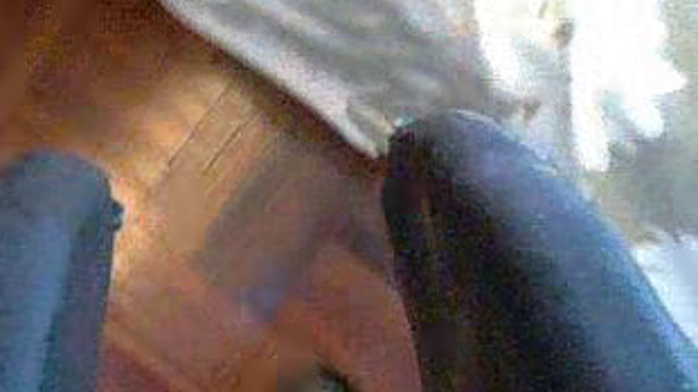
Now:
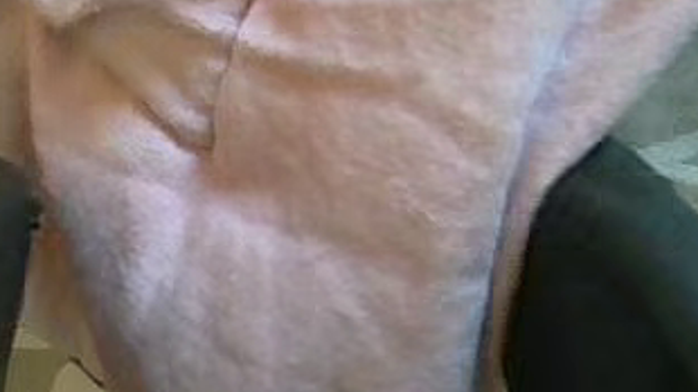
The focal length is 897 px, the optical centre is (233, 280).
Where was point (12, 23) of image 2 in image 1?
out of view
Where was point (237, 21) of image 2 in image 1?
out of view
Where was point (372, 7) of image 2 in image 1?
out of view
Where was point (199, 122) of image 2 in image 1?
out of view
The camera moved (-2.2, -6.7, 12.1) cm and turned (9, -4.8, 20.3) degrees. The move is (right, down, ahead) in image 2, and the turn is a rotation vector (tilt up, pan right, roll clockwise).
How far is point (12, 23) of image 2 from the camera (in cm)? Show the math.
In image 1: out of view, so can't triangulate
Depth ≈ 10.4 cm
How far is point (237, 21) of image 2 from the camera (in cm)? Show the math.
In image 1: out of view, so can't triangulate
Depth ≈ 8.6 cm
